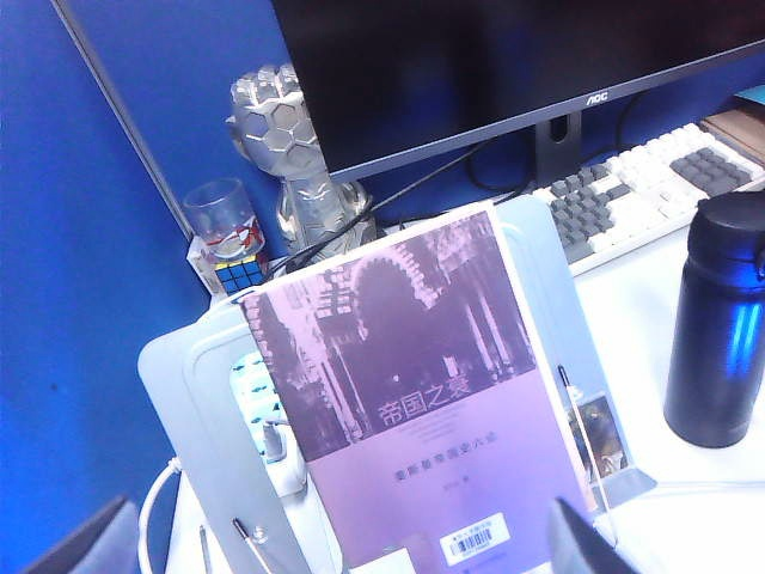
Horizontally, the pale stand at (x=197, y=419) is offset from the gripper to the left.
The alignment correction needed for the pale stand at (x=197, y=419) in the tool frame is 109 mm to the left and 147 mm down.
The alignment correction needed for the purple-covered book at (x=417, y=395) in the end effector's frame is 22 mm to the right and 126 mm down.
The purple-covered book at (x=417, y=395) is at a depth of 313 mm.
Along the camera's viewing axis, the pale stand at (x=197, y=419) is 326 mm out.
